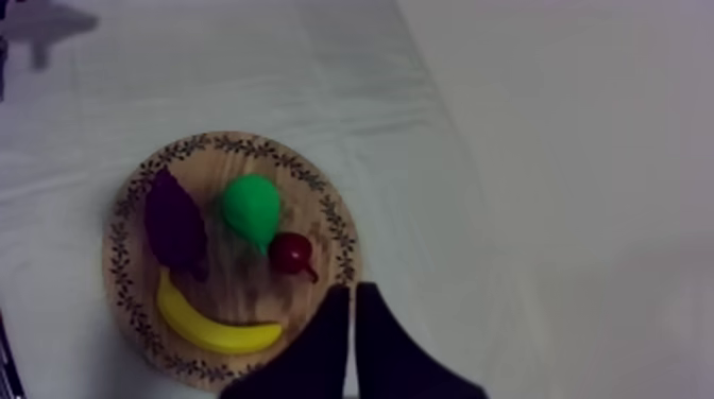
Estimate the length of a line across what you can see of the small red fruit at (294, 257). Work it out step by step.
True size ≈ 4.4 cm
Edge pixels: (290, 273), (301, 235)
Size in the image = √((301 - 290)² + (273 - 235)²) = 40 px
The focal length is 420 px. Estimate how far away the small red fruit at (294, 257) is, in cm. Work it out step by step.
Depth = focal length × true size / size in the image = 420 × 4.4 / 40 = 46.2 cm
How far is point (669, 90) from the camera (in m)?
0.412
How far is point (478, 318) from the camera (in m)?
0.573
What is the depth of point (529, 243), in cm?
62.3
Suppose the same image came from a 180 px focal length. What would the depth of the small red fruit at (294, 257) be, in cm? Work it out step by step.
Depth = focal length × true size / size in the image = 180 × 4.4 / 40 = 19.8 cm
